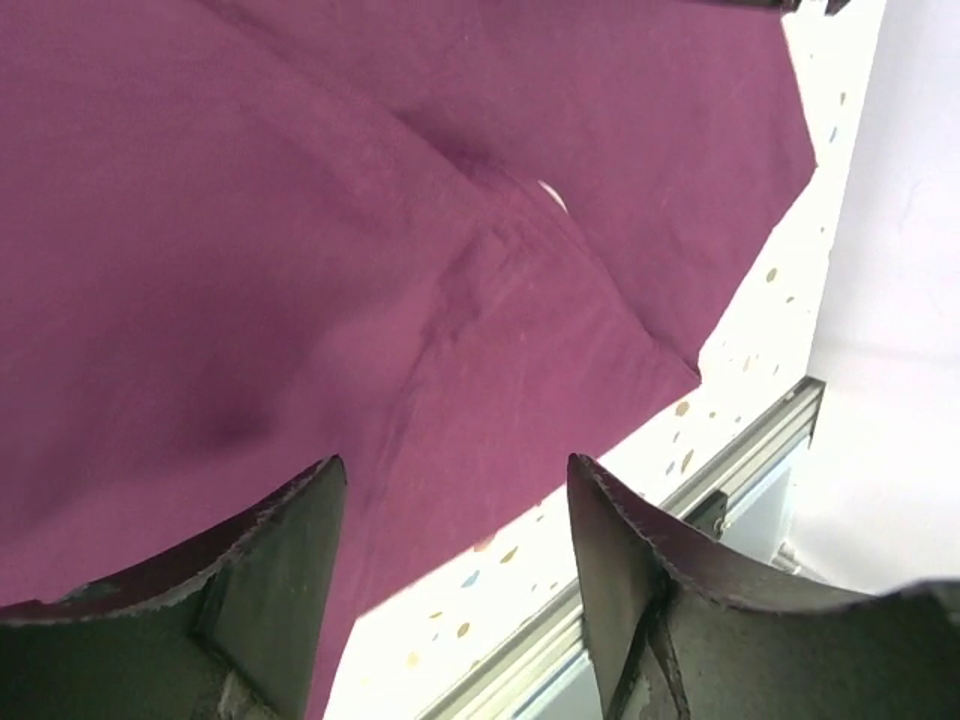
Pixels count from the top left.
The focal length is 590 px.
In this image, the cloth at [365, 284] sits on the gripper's left.
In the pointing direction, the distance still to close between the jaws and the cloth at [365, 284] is three inches.
